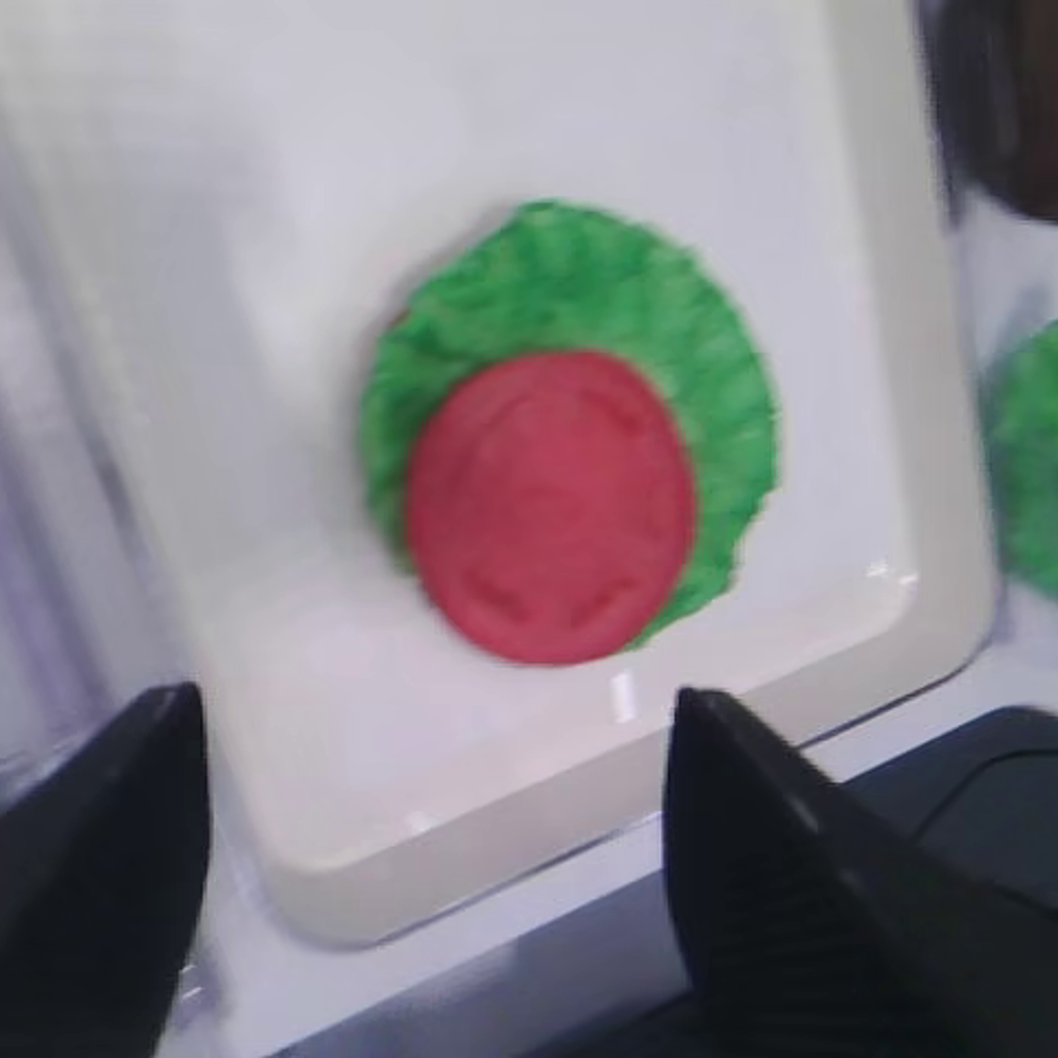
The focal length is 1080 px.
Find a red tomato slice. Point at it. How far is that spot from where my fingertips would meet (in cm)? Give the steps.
Where the fingertips would meet: at (441, 731), depth ≈ 12.1 cm
Red tomato slice: at (549, 497), depth ≈ 25.0 cm
Ahead = object depth - fingertip depth = 25.0 - 12.1 = 12.9 cm
Right of the fingertips ≈ 2.6 cm
Down from the fingertips ≈ -2.4 cm
Distance = √(ahead² + right² + down²) = √(12.9² + 2.6² + (-2.4)²) = 13.4 cm
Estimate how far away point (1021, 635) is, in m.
0.357
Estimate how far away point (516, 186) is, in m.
0.278
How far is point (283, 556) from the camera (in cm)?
26.9
